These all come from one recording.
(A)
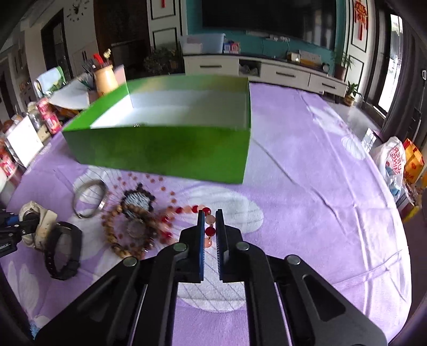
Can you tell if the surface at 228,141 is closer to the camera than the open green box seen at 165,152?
yes
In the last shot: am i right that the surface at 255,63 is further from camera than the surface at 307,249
yes
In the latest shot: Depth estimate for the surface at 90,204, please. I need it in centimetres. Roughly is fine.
Estimated at 17 cm.
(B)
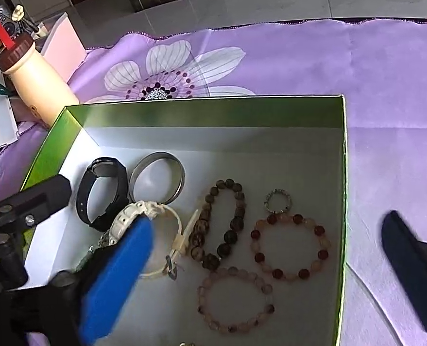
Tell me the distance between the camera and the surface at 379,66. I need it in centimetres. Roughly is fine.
Roughly 28 cm.
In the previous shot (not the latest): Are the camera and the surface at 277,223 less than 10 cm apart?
no
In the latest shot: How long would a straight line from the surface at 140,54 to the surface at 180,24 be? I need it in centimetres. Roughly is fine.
Looks like 109 cm.
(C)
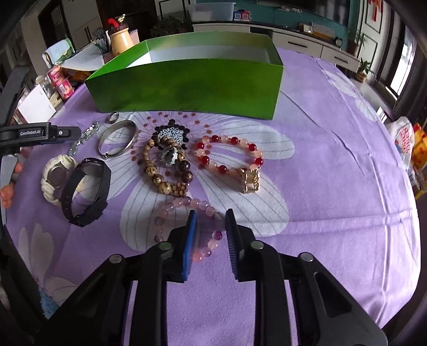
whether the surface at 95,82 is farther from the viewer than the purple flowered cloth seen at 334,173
yes
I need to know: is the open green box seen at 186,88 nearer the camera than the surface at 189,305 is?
no
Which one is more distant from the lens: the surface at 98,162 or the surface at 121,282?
That's the surface at 98,162.
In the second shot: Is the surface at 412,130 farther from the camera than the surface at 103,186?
no
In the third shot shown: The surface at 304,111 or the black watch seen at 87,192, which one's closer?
That would be the black watch seen at 87,192.
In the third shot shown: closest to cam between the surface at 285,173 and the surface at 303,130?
The surface at 285,173 is nearer the lens.
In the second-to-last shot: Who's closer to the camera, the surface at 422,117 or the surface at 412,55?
Looks like the surface at 422,117.
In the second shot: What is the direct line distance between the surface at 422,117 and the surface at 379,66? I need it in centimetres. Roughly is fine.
The distance is about 9 cm.
